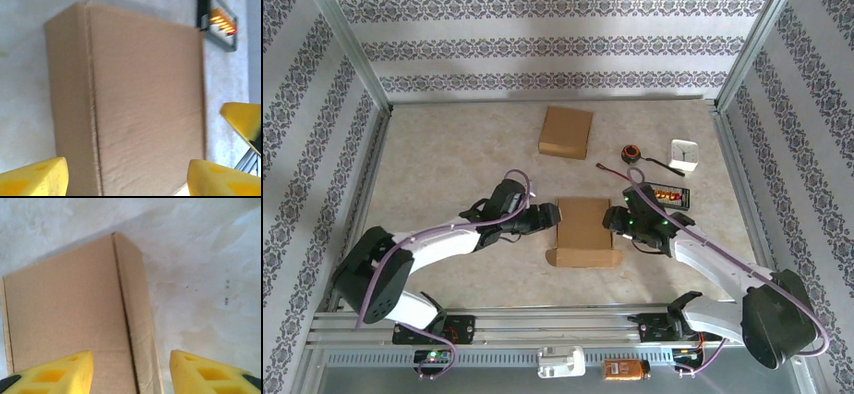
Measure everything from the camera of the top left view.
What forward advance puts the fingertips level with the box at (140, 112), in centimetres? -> 6.0 cm or so.
